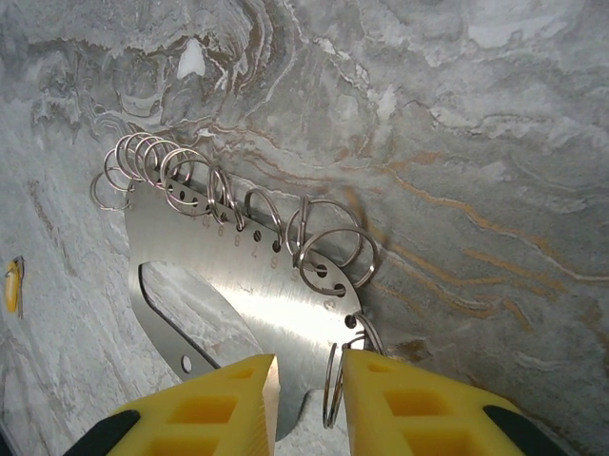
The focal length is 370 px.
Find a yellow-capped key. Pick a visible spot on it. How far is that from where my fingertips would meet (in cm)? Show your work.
Where the fingertips would meet: pixel (309, 368), depth: about 9.3 cm
Yellow-capped key: pixel (13, 275), depth: about 31.5 cm
Forward = object depth - fingertip depth = 31.5 - 9.3 = 22.2 cm
Right of the fingertips: about -25.1 cm
Down from the fingertips: about 0.5 cm
Total distance = sqrt(forward^2 + right^2 + down^2) = sqrt(22.2^2 + (-25.1)^2 + 0.5^2) = 33.5 cm
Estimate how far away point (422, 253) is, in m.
0.100
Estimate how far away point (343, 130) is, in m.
0.116
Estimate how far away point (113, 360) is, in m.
0.207
